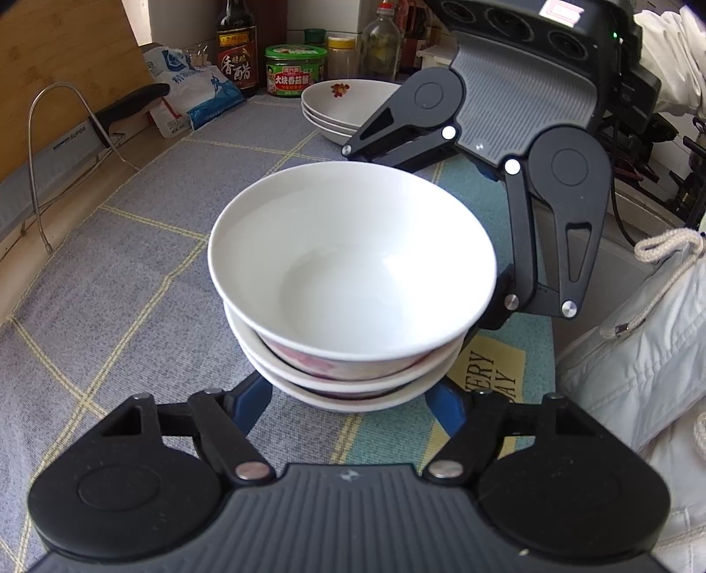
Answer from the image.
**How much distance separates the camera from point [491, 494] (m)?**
0.049 metres

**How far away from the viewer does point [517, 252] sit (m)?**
0.131 metres

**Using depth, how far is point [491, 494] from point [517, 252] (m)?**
0.110 metres

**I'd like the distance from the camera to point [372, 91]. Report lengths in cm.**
39.6 centimetres

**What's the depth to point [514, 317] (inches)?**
8.5 inches

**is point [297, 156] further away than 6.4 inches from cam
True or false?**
true

